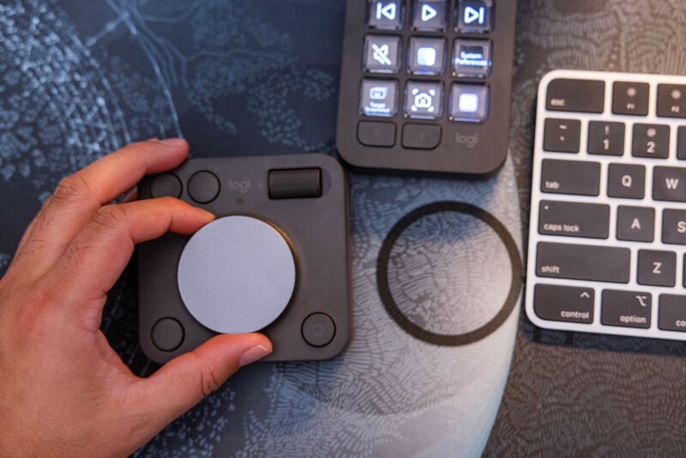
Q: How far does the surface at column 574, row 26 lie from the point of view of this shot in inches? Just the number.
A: 16.9
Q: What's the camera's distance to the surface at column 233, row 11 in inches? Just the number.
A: 17.4
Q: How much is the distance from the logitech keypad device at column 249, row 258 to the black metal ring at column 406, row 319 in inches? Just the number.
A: 2.9
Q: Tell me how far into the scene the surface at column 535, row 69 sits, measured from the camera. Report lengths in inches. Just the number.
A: 16.8
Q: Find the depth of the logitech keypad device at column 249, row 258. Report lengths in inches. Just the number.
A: 15.8
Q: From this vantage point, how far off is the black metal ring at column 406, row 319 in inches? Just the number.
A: 16.3
